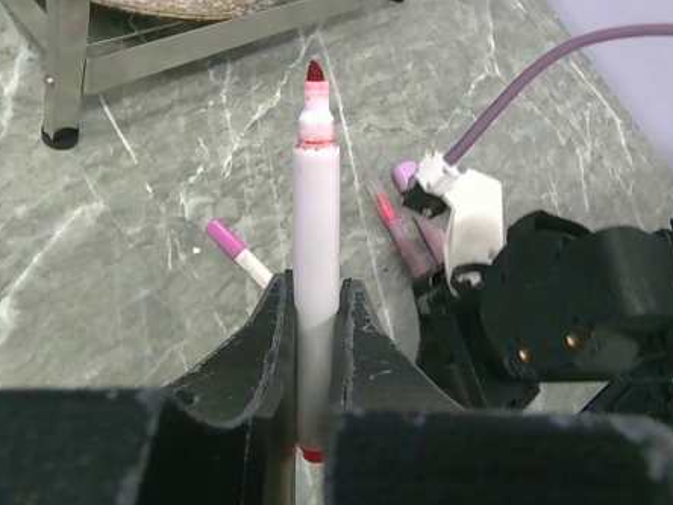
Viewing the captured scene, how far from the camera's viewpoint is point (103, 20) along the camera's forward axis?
0.428 meters

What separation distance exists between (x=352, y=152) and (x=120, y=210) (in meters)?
0.200

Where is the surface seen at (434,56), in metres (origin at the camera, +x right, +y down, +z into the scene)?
(0.103, -0.206, 0.611)

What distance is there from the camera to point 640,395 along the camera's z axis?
1.708ft

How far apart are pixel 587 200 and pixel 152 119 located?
0.444 m

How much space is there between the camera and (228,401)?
7.5 cm

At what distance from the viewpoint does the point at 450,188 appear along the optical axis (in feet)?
1.096

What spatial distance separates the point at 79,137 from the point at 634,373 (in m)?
0.371

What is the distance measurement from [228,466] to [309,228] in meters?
0.067

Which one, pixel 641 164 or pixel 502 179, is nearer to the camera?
pixel 502 179

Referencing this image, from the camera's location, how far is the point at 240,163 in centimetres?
45.9

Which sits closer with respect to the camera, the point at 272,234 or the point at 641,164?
the point at 272,234

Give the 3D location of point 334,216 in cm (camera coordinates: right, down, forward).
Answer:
(0.0, -0.7, 11.3)

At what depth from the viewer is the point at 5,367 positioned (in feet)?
1.114

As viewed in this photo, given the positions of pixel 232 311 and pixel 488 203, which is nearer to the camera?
pixel 488 203

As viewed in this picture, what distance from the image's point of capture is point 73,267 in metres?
0.377

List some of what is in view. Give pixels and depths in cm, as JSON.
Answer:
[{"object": "magenta-ended pen", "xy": [232, 244], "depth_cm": 42.1}]

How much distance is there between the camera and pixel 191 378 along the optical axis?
85 millimetres
